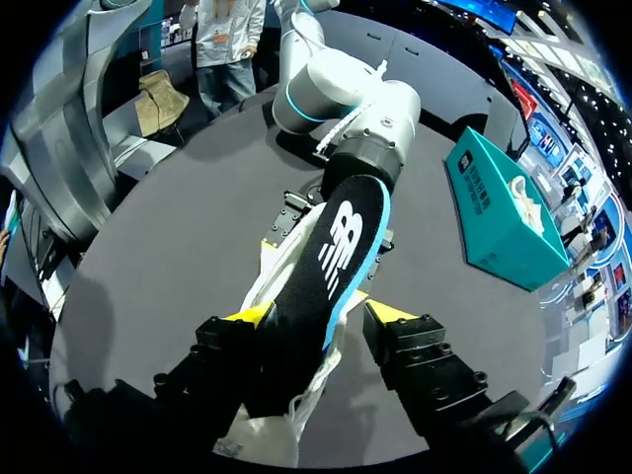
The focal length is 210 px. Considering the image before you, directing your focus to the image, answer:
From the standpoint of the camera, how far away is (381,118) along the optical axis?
23.8 centimetres

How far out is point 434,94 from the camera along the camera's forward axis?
175.1cm

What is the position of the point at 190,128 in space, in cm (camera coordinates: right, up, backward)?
(-122.4, 92.7, -153.1)

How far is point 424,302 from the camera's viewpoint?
257 mm

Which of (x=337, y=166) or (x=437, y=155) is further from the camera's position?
(x=437, y=155)

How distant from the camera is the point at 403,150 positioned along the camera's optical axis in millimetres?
242

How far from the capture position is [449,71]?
4.801 ft

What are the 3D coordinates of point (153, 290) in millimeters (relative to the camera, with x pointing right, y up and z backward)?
(-208, -79, -190)

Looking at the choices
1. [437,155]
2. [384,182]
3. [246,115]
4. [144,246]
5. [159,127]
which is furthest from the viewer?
[159,127]

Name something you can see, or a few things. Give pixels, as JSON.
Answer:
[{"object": "insole", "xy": [341, 248]}]

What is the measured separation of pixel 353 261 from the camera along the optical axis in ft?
0.349

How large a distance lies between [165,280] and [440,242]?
431mm

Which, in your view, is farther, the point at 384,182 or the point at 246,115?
the point at 246,115

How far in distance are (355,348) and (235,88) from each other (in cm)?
151.5

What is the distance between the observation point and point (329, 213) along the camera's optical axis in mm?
142

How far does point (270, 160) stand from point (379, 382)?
384mm

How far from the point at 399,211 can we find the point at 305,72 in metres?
0.276

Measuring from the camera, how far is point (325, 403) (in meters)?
0.165
